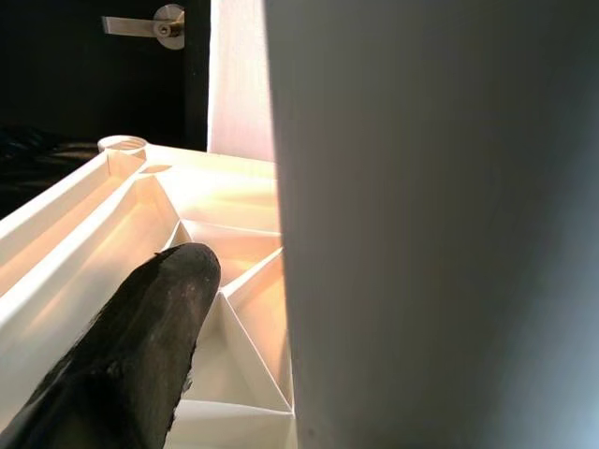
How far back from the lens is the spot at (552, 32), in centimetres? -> 4.0 cm
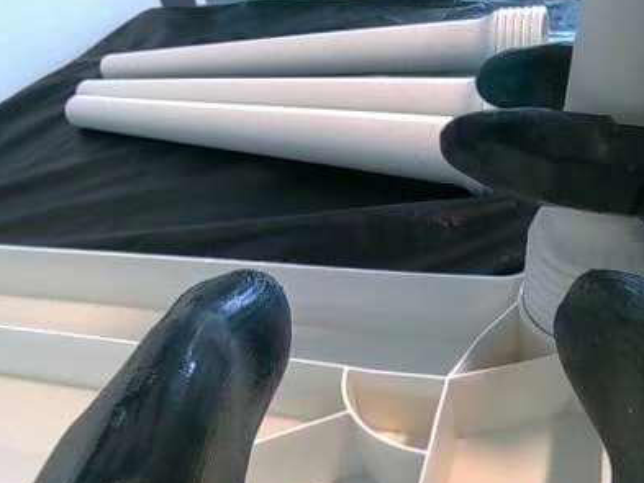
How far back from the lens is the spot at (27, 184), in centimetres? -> 46.2 cm
